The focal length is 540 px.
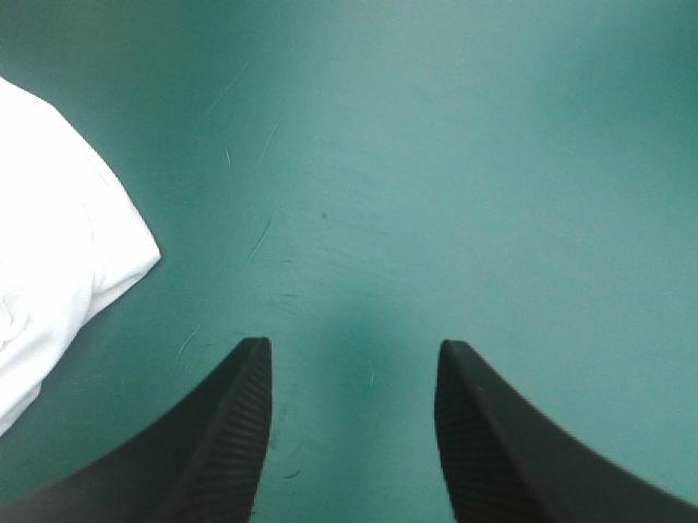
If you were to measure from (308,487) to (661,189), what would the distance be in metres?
0.282

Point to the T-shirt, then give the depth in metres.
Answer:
(55, 241), 0.332 metres

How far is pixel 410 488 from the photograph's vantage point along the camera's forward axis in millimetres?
315

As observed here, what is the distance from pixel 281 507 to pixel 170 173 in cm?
21.3

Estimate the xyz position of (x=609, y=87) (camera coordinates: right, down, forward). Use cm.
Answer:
(16.8, -9.6, 35.0)

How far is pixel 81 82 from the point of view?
0.354m

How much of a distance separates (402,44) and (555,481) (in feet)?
1.078

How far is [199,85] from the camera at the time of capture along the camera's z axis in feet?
1.158

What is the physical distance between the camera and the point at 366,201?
0.341 meters

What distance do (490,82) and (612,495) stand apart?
32.0 centimetres

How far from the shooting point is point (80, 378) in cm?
32.6

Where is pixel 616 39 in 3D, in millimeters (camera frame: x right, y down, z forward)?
(175, -129, 355)

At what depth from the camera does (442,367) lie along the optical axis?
112 mm

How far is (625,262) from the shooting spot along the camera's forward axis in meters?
0.333

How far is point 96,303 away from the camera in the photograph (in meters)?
0.328
